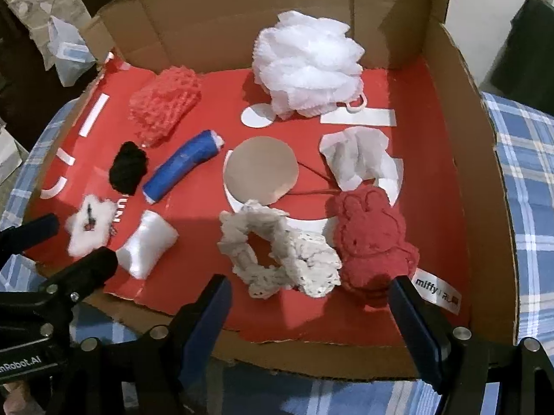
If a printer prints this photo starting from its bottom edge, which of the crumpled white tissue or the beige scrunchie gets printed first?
The beige scrunchie.
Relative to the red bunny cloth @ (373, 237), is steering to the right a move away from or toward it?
Toward.
